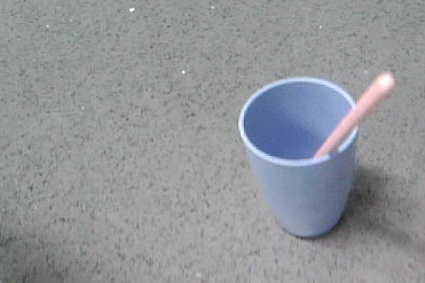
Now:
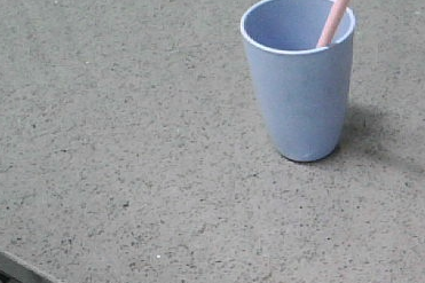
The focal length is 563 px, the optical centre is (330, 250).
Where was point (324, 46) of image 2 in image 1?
[326, 155]
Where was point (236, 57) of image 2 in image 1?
[237, 103]
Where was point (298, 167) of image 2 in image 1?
[300, 243]
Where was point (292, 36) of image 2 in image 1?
[294, 114]
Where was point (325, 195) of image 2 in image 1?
[327, 278]
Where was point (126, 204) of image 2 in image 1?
out of view
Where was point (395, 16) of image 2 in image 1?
[404, 50]
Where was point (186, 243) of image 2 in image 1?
out of view
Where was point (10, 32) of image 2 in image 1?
[2, 67]
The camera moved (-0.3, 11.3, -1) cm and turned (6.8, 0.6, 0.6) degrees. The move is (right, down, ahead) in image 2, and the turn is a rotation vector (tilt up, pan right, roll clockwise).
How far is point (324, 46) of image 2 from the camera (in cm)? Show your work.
Match in image 1: (326, 155)
Lens distortion: small
Without the rotation = (326, 155) rotated by (-6.8, -0.6, -0.6) degrees = (320, 223)
Disparity in y = 223 − 46 = 177 px
Pixels from centre = 223 − 250 = -27 px
Depth = (focal length × move down − pixels from centre × move ahead) / disparity = (563 × 11.3 − (-27) × (-1)) / 177 = (6361.9 − 27) / 177 = 6334.9 / 177 = 35.8 cm
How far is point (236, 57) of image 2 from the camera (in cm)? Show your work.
Match in image 1: (237, 103)
Lens distortion: small
Without the rotation = (237, 103) rotated by (-6.8, -0.6, -0.6) degrees = (232, 173)
Disparity in y = 173 − 57 = 116 px
Pixels from centre = 173 − 250 = -77 px
Depth = (focal length × move down − pixels from centre × move ahead) / disparity = (563 × 11.3 − (-77) × (-1)) / 116 = (6361.9 − 77) / 116 = 6284.9 / 116 = 54.2 cm
